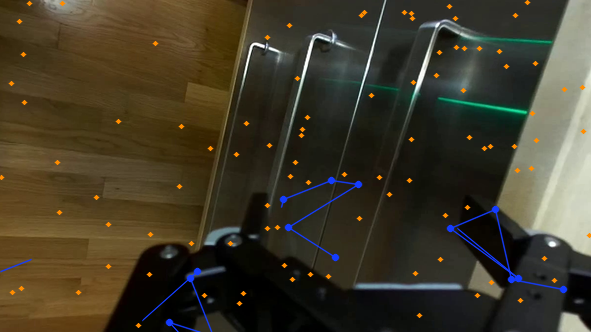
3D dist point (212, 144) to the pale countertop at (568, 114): 903 millimetres
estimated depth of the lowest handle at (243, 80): 665 millimetres
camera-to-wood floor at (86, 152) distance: 880 millimetres
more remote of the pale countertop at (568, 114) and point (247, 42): point (247, 42)
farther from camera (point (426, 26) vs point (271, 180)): point (271, 180)
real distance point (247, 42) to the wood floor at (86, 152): 491 millimetres
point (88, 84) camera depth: 848 millimetres
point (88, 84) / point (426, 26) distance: 809 millimetres
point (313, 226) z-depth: 437 millimetres
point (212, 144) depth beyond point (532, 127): 809 millimetres
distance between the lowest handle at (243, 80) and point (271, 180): 245 millimetres
